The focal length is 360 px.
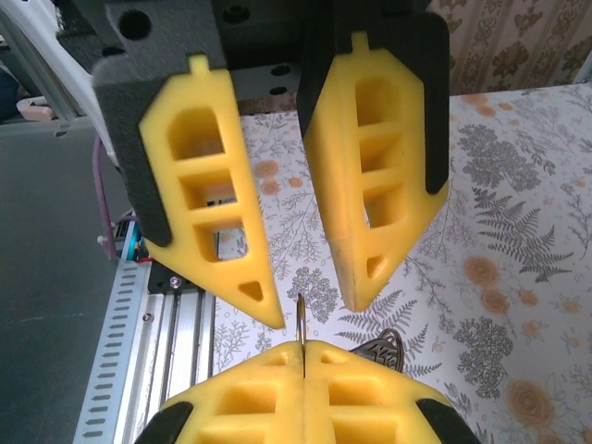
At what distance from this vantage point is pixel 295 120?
634 millimetres

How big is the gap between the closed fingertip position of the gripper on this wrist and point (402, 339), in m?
0.329

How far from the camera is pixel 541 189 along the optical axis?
50.7cm

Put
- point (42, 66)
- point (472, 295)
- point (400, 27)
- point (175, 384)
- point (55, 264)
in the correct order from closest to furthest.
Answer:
point (400, 27) < point (175, 384) < point (472, 295) < point (55, 264) < point (42, 66)

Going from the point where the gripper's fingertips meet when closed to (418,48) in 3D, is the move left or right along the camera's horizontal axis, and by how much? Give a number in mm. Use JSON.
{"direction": "right", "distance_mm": 26}

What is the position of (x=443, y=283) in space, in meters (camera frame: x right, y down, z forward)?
(0.172, 0.073, 0.427)

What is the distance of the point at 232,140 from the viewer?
0.253 ft

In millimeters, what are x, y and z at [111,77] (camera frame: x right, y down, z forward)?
(-37, -29, 71)

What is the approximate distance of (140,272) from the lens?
0.459 metres

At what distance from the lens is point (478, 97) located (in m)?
0.648

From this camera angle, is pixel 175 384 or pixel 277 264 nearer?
pixel 175 384

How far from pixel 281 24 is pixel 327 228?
0.059 metres

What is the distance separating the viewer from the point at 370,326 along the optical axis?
0.400 meters

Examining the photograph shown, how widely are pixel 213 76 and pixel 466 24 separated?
2.339 ft

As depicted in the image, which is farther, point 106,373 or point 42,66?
point 42,66

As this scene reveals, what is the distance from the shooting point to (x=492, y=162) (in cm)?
54.5

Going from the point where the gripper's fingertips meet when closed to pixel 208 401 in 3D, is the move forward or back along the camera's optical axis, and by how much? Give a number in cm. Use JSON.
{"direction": "back", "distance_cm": 2.9}

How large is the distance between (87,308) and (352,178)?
0.453 metres

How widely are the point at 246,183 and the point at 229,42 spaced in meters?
0.047

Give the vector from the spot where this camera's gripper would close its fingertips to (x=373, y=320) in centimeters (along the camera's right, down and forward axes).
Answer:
(8.2, 7.5, 31.1)

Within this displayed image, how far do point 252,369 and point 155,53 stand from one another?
2.65 inches

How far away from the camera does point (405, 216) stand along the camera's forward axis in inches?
3.54

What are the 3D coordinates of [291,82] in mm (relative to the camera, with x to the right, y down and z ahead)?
(-2, -49, 127)

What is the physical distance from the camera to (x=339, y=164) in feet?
0.289

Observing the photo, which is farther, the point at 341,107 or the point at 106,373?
the point at 106,373

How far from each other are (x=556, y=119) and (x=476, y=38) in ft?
0.663

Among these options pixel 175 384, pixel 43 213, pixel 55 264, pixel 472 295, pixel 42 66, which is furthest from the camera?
pixel 42 66
